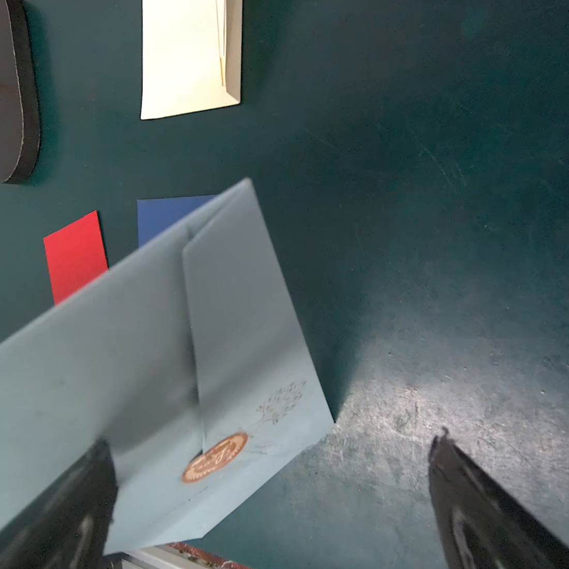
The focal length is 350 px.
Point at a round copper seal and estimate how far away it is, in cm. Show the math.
Position in the image: (214, 457)
Opposite edges: (182, 480), (248, 437)
Apparent size = sqrt((248 - 182)**2 + (480 - 437)**2) = 79 px
Physical size ~ 3.3 cm
Distance = focal length * physical size / apparent size = 350 * 3.3 / 79 = 14.6 cm
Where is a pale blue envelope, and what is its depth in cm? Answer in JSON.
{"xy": [2, 418], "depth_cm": 7.3}
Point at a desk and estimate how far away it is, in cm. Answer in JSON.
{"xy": [512, 176], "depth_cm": 18.4}
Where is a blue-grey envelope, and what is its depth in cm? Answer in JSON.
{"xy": [82, 365], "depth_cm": 7.6}
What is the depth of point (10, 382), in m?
0.07
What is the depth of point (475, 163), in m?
0.19
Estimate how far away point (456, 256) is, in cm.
20.0
